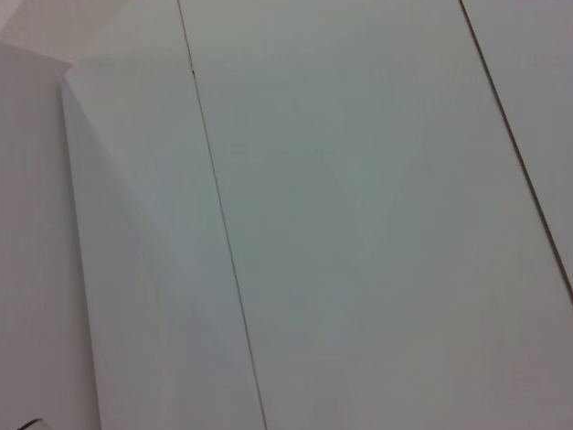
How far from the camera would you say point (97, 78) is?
101 centimetres.
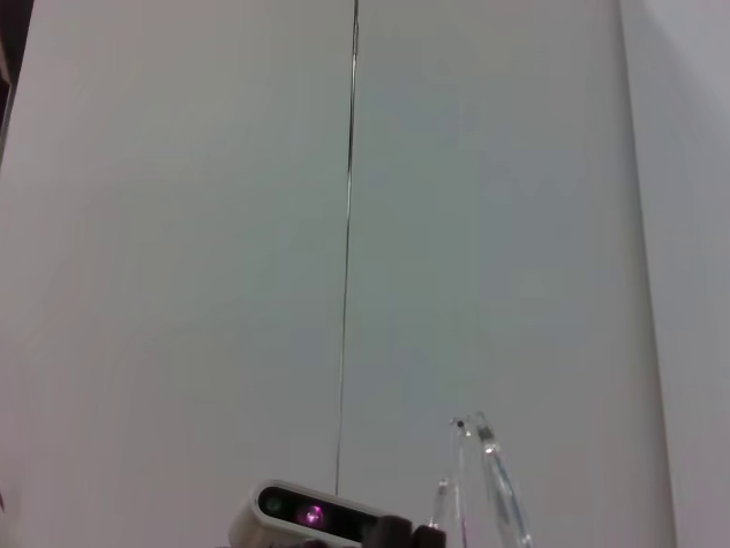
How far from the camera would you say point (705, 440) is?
67 centimetres.
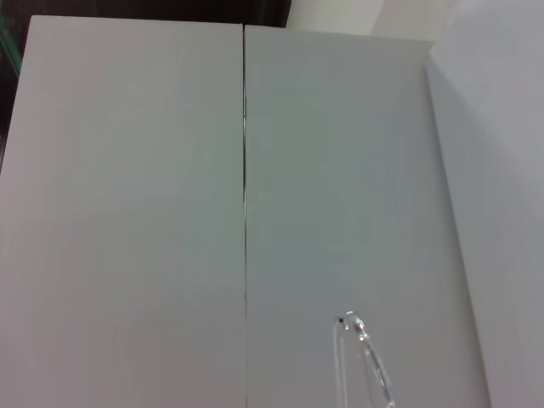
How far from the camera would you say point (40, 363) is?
71 centimetres.
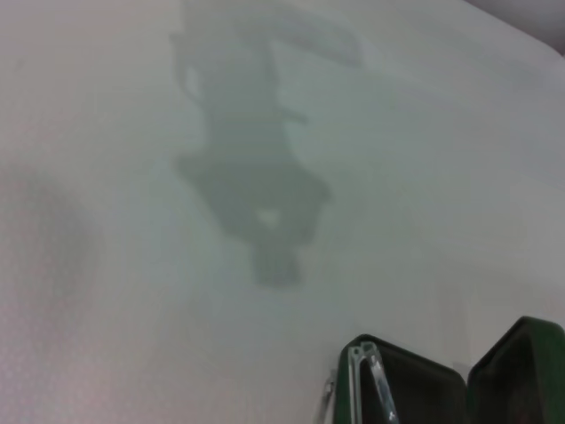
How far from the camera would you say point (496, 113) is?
47 centimetres.
